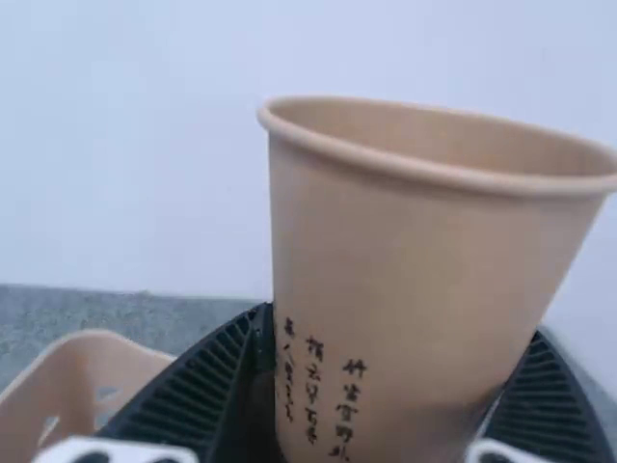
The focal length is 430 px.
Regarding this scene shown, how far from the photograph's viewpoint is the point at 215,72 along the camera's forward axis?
1.279ft

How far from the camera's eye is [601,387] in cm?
50.9

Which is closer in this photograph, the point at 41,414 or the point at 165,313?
the point at 41,414

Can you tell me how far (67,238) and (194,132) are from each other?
0.544 feet

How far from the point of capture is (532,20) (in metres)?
0.428

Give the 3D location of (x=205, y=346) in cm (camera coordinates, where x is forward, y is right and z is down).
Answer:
(10.3, -2.6, 2.7)

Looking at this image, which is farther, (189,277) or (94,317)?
(189,277)

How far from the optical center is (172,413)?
8.3 centimetres

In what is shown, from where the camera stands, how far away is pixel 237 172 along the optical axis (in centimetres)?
44.1

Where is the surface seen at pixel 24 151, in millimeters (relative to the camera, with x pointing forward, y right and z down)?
(384, -259, -71)

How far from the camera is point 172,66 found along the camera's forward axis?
379 mm

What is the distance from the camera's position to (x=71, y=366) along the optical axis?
166mm

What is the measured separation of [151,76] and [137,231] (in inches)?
6.12

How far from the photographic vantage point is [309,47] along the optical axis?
39.7 cm

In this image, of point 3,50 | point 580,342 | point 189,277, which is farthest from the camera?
point 580,342

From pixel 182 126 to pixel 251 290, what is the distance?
20.4 centimetres

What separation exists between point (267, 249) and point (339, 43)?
0.744 feet

